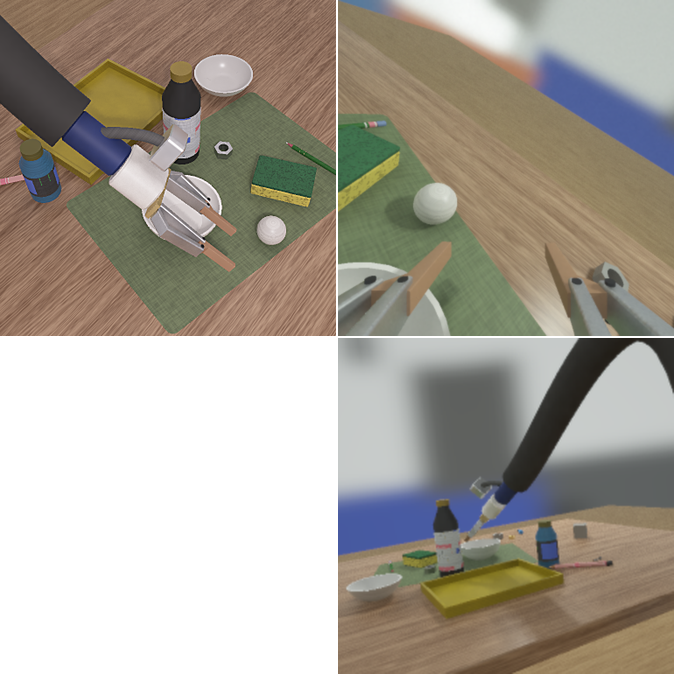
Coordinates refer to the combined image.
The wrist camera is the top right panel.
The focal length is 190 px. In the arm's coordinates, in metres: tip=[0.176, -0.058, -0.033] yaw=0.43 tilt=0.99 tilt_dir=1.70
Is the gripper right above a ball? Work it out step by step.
Ball: at (435, 203)
Spot straight below the gripper: (475, 279)
Offset right in the image ~ -0.056 m
Offset up in the image ~ 0.039 m
Image right, in the arm's axes = (cos(yaw), sin(yaw)) = (cos(0.43), sin(0.43)) = (0.909, 0.417)
Image up, in the arm's axes = (-sin(yaw), cos(yaw)) = (-0.417, 0.909)
Move = offset right * image right + offset up * image up = -0.056 * (0.909, 0.417) + 0.039 * (-0.417, 0.909) = (-0.067, 0.012) m
Target = tip + move = (0.176, -0.058) + (-0.067, 0.012) = (0.109, -0.046) m
Distance to move = sqrt((-0.067)**2 + 0.012**2) = 0.068 m
Lined up (within 0.02 m)? 0.068 >= 0.02, so no
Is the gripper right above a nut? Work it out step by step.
Nut: at (612, 274)
Spot straight below the gripper: (475, 279)
Offset right in the image ~ 0.163 m
Offset up in the image ~ 0.031 m
Image right, in the arm's axes = (cos(yaw), sin(yaw)) = (cos(0.43), sin(0.43)) = (0.909, 0.417)
Image up, in the arm's axes = (-sin(yaw), cos(yaw)) = (-0.417, 0.909)
Move = offset right * image right + offset up * image up = 0.163 * (0.909, 0.417) + 0.031 * (-0.417, 0.909) = (0.135, 0.096) m
Target = tip + move = (0.176, -0.058) + (0.135, 0.096) = (0.311, 0.038) m
Distance to move = sqrt(0.135**2 + 0.096**2) = 0.166 m
Lined up (within 0.02 m)? 0.166 >= 0.02, so no
